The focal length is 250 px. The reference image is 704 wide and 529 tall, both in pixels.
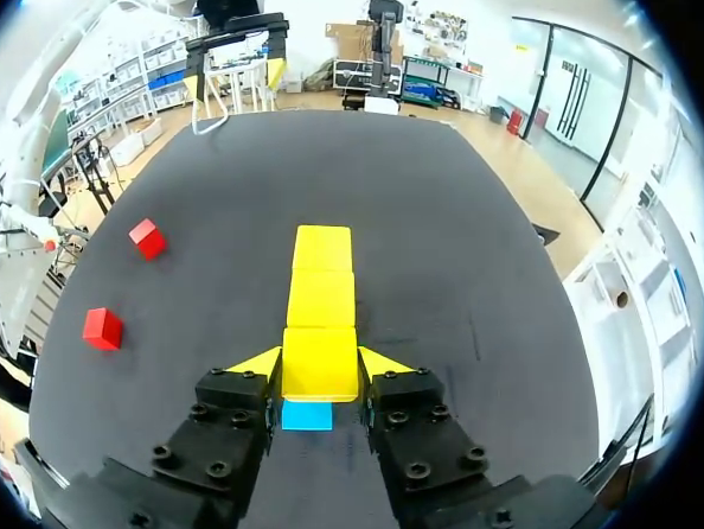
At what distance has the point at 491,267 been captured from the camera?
247mm

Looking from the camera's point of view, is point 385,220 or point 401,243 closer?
point 401,243

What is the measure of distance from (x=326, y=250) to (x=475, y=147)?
9.332 feet

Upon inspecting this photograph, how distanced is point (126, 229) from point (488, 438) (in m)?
0.47

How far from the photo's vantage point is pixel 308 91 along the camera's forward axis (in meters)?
3.02

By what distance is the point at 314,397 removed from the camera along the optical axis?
0.279 ft

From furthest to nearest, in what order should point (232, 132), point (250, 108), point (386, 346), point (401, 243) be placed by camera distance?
1. point (250, 108)
2. point (232, 132)
3. point (401, 243)
4. point (386, 346)

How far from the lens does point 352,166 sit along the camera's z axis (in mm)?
342

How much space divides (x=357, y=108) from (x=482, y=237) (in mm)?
2727

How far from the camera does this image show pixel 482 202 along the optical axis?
32.1 cm

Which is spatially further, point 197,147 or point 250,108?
point 250,108

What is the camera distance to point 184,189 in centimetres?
29.3

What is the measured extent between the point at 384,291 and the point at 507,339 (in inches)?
5.13

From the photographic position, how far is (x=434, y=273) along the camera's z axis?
236 millimetres

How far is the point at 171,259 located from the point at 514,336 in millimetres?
359

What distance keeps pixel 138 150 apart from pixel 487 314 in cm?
315.1

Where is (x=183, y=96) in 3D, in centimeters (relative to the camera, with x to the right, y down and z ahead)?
(-261.7, -269.5, 262.7)

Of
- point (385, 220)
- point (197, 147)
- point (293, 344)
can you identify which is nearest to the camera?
point (293, 344)

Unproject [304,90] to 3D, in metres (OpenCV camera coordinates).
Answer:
(-0.656, -2.584, 3.026)

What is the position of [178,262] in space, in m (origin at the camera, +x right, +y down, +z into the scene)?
(-0.180, -0.001, 0.217)

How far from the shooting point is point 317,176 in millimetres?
320

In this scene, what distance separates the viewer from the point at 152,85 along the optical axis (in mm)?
2208

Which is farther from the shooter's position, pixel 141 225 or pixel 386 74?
pixel 386 74
